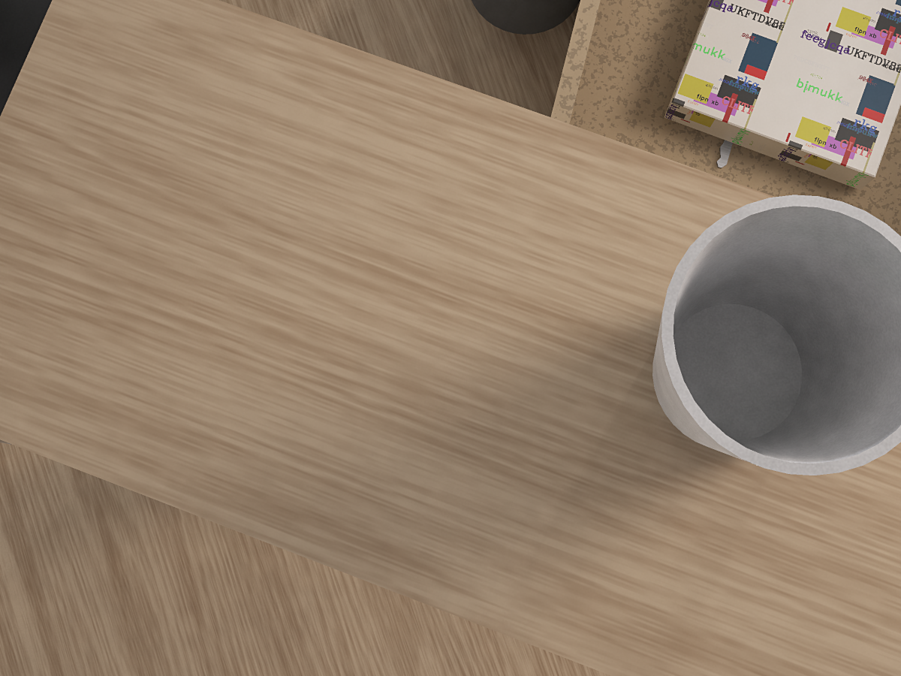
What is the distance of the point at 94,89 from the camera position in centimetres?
40.7

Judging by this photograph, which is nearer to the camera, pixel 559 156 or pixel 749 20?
pixel 559 156

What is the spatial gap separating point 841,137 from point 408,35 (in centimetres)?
26.9

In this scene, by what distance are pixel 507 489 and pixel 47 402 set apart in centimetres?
15.5

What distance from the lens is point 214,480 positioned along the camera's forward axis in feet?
1.266

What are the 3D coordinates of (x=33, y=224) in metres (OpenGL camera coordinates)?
(-0.142, 0.039, -0.400)

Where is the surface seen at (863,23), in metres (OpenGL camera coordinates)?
(0.244, 0.186, -0.697)

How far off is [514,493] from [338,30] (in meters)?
0.439

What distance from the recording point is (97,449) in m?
0.388

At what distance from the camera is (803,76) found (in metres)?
0.693

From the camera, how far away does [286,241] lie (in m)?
0.398

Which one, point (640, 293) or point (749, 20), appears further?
point (749, 20)

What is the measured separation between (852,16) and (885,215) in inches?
4.71

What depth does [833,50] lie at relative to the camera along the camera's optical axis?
0.695m

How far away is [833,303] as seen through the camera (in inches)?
13.78

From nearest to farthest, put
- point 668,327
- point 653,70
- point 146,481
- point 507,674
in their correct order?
1. point 668,327
2. point 146,481
3. point 507,674
4. point 653,70

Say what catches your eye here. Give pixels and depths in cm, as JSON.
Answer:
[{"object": "cup", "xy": [786, 336], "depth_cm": 38.6}]

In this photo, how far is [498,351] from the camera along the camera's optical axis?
391mm
